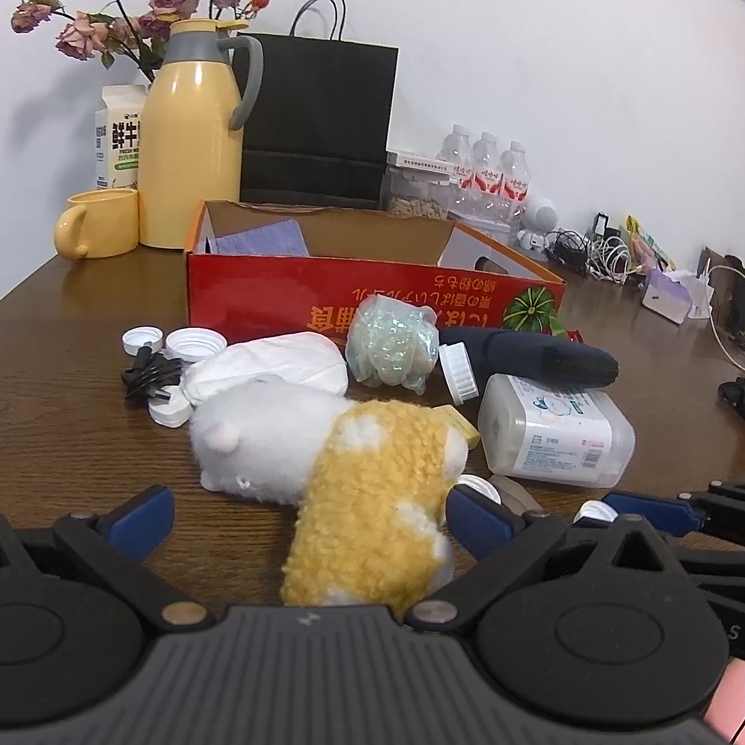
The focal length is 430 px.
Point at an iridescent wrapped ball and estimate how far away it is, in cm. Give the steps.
Location: (391, 347)
Edge pixels: (348, 333), (438, 357)
Apparent size = √((438 − 348)² + (357 − 333)²) = 93 px
True size ≈ 5.7 cm
Distance = focal length × true size ÷ apparent size = 430 × 5.7 ÷ 93 = 26.4 cm
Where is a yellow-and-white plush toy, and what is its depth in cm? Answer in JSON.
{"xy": [342, 476], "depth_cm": 14.4}
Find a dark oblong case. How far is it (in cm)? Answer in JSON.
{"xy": [543, 356], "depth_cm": 22.4}
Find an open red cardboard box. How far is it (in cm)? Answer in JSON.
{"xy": [275, 291], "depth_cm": 29.0}
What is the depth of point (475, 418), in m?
0.264
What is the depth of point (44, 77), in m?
0.527
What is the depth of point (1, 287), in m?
0.739
